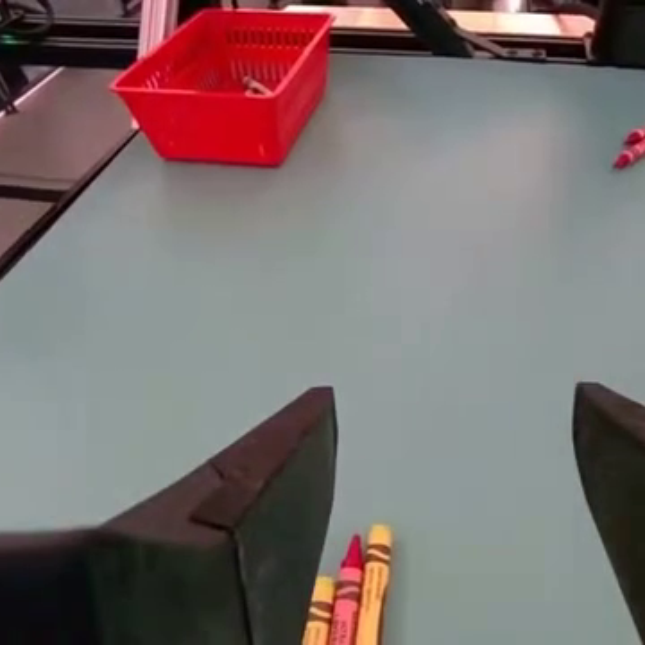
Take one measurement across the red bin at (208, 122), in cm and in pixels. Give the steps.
Real size: about 14.4 cm
Edge pixels: (117, 79), (323, 91)
Apparent size = sqrt((323 - 117)^2 + (91 - 79)^2) = 206 px
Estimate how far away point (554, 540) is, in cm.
21.1
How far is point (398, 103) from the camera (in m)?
0.459
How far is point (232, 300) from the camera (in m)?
0.303
